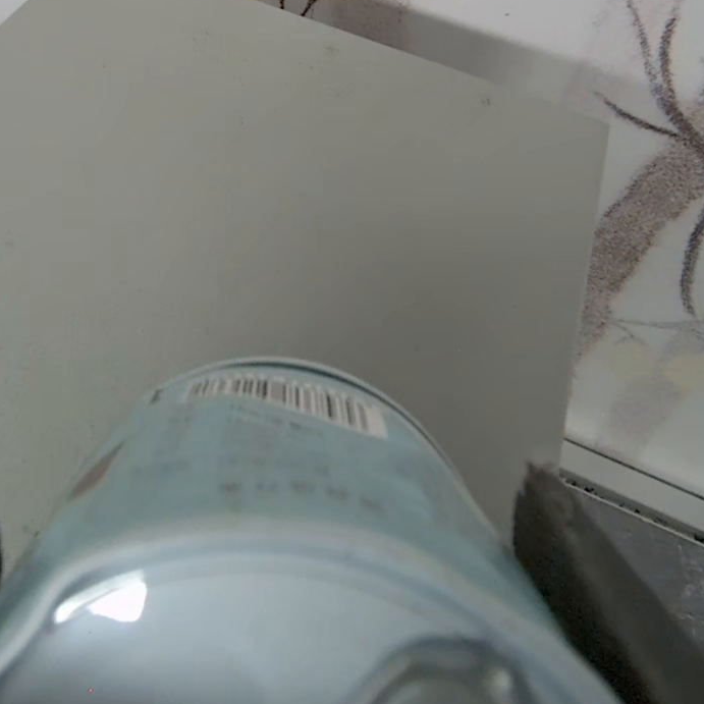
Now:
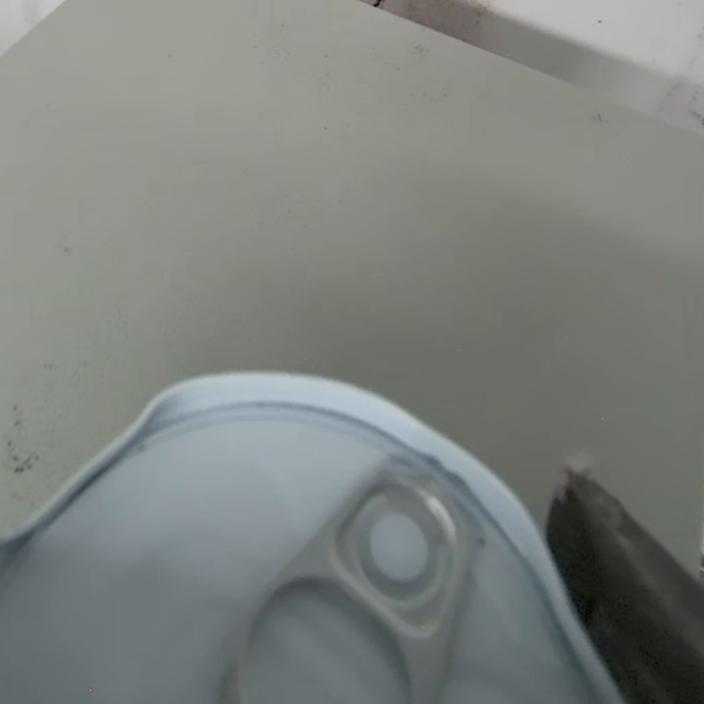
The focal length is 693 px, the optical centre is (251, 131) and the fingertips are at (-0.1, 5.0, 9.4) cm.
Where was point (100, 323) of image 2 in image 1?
[45, 309]
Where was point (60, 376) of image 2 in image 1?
[9, 356]
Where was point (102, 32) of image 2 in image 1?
[41, 49]
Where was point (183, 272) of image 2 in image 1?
[120, 262]
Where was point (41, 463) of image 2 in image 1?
out of view
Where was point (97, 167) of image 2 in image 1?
[39, 173]
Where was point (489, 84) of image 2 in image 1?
[392, 79]
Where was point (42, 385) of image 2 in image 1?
out of view
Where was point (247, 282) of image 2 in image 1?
[177, 268]
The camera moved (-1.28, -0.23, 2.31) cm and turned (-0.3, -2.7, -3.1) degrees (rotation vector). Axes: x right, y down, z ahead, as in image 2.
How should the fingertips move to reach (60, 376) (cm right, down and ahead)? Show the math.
Same point in image 1: (9, 356)
Lens distortion: small
Without the rotation = (9, 356) rotated by (0.3, 2.7, 3.1) degrees = (34, 336)
Parallax in y = 336 - 376 = -40 px
Pixels from centre = 336 - 131 = 205 px
Depth = (focal length × move down - pixels from centre × move ahead) / parallax = (693 × (-0.23) - 205 × 2.31) / (-40) = (-159.39 - 473.55) / (-40) = -632.94 / (-40) = 15.8 cm
Right of the camera ≈ -4.4 cm
Down from the camera ≈ 5.2 cm
Offset = (right, down, depth) - fingertips = (-4.4, 5.2, 15.8) - (-0.1, 5.0, 9.4) = (-4.3, 0.2, 6.4) cm
If I closed now, would that point be between the fingertips? no
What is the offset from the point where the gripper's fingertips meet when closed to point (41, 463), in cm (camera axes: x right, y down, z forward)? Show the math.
Same point in image 1: out of view, so can't triangulate
Depth by eye ≈ 14.1 cm
Right of the camera ≈ -4.3 cm
Down from the camera ≈ 6.3 cm
Offset = (right, down, depth) - fingertips = (-4.3, 6.3, 14.1) - (-0.1, 5.0, 9.4) = (-4.2, 1.3, 4.7) cm
If I closed now, would that point be between the fingertips? no
